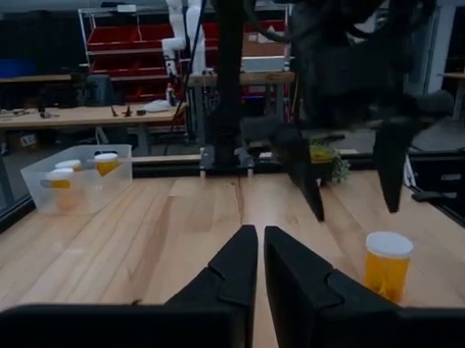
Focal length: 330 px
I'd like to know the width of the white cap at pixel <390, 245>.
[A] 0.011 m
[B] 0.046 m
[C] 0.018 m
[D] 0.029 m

B

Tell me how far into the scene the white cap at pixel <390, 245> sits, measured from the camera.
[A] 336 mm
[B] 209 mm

A

